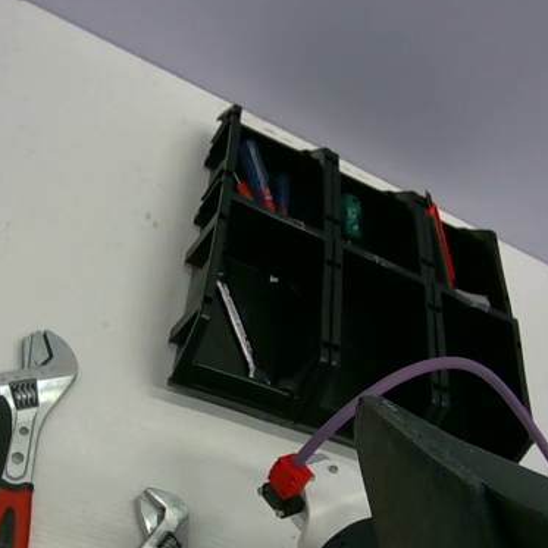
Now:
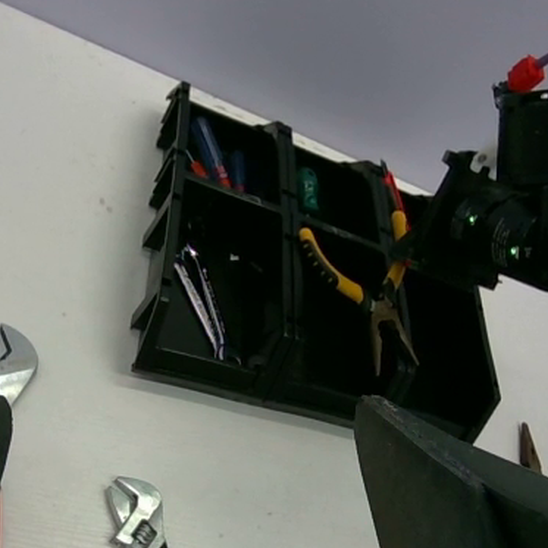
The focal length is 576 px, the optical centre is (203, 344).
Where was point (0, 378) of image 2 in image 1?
[41, 382]
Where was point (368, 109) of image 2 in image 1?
[415, 140]
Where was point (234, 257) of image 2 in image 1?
[274, 279]
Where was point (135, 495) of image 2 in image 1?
[163, 507]
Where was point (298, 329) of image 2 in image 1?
[335, 355]
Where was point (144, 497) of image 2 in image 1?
[172, 510]
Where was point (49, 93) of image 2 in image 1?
[104, 109]
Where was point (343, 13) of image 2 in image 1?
[397, 46]
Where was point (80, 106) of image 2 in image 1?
[133, 123]
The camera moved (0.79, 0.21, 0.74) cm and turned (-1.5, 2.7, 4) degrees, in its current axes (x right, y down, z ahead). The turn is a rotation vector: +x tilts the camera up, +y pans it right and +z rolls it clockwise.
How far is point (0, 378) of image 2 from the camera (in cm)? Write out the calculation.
In image 1: (41, 382)
Lens distortion: small
With the camera's turn undone = (41, 382) rotated by (1.5, -2.7, -4) degrees = (14, 380)
Shift in x = 14 - 0 = 14 px
Pixels from centre = 14 - 203 = -189 px
Depth = (focal length × move right - pixels from centre × move ahead) / shift = (576 × 0.79 - (-189) × 0.74) / 14 = (455.04 - (-139.86)) / 14 = 594.9 / 14 = 42.5 cm
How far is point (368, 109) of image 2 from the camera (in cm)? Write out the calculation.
In image 1: (415, 140)
Lens distortion: small
With the camera's turn undone = (415, 140) rotated by (1.5, -2.7, -4) degrees = (372, 113)
Shift in x = 372 - 368 = 4 px, too small to triangulate
Estimated depth ≈ 72.5 cm
